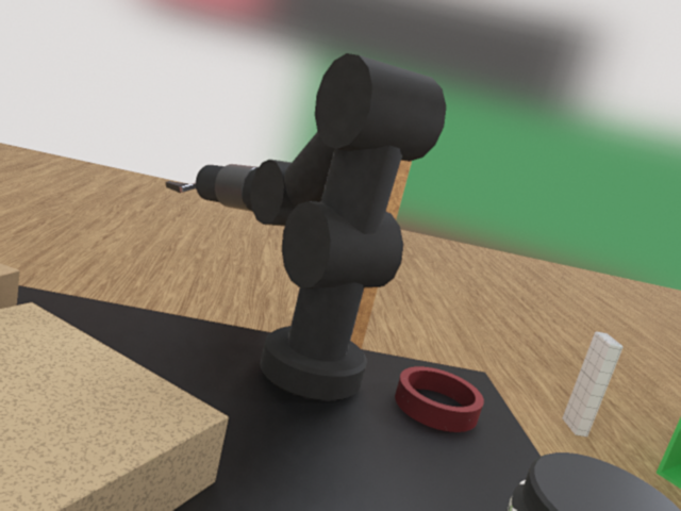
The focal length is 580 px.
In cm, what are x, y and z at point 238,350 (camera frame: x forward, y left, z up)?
(66.4, 11.5, -10.8)

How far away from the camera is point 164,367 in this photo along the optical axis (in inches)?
23.23

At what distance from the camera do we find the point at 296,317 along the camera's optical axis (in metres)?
0.615

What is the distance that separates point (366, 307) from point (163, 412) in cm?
134.1

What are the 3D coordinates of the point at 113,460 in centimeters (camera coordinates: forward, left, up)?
(35.7, 13.9, -12.5)

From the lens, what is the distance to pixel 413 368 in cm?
67.1

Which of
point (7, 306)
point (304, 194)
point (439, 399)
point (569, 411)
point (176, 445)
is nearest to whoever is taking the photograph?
point (176, 445)

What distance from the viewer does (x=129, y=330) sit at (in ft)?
2.128

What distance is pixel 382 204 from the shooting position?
1.887 feet

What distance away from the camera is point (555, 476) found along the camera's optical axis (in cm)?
29.6

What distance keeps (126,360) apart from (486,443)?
36.2cm

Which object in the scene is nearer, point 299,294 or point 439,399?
point 299,294

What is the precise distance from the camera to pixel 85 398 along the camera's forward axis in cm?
41.0

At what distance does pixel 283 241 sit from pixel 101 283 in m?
2.151

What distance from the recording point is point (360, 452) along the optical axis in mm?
529

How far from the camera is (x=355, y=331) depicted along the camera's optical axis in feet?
5.777

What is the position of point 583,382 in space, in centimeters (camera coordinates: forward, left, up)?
(222.9, -92.7, -48.5)

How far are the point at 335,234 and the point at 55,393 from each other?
10.57 inches

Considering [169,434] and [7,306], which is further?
[7,306]

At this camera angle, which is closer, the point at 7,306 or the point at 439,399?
the point at 7,306

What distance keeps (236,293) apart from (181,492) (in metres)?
2.416

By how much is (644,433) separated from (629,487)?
7.917 feet

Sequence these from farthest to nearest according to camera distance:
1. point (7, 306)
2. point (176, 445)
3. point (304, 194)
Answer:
point (304, 194) → point (7, 306) → point (176, 445)
